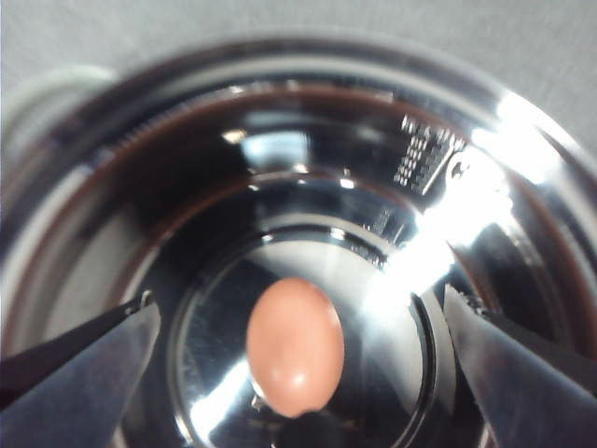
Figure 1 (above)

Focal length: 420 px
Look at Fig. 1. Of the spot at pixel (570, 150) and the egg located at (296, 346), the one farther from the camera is the egg located at (296, 346).
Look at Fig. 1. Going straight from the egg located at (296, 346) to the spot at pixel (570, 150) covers 123 mm.
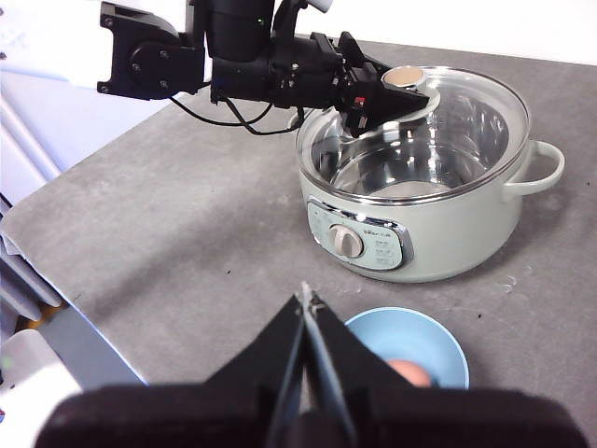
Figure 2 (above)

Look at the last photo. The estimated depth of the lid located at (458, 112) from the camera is 491 mm.
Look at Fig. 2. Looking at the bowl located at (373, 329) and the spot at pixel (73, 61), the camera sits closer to the spot at pixel (73, 61).
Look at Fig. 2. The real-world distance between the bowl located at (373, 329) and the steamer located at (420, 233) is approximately 101 mm.
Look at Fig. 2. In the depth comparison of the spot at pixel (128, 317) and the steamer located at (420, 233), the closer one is the steamer located at (420, 233).
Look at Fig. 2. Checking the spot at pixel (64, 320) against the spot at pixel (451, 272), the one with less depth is the spot at pixel (451, 272).
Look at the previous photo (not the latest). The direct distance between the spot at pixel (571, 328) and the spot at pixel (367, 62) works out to 127 mm.
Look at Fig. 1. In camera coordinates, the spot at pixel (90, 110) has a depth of 157 mm.
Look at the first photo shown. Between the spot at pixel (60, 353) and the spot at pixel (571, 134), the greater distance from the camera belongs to the spot at pixel (571, 134).
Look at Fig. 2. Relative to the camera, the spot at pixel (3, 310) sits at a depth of 1542 mm.
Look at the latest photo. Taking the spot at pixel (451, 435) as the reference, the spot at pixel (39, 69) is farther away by 268 mm.
